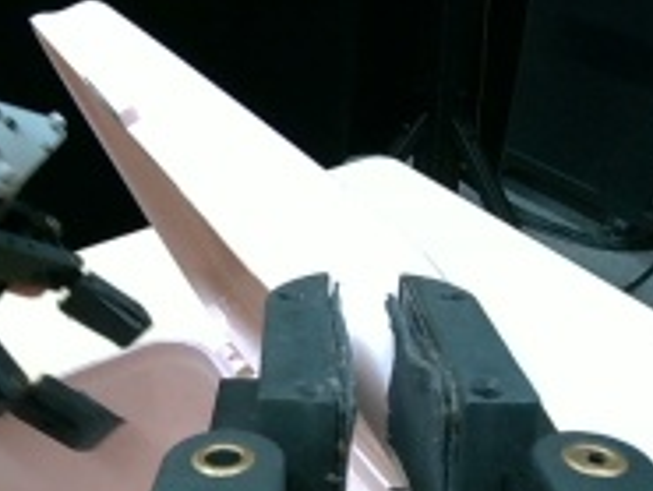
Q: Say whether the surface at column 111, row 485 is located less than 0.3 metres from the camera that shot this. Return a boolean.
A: False
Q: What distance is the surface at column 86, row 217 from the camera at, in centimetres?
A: 139
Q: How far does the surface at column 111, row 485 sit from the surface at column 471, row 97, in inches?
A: 57
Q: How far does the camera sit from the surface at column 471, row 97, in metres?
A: 1.68
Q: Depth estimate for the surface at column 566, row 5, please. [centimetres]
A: 159
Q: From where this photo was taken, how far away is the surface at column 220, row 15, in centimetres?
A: 144
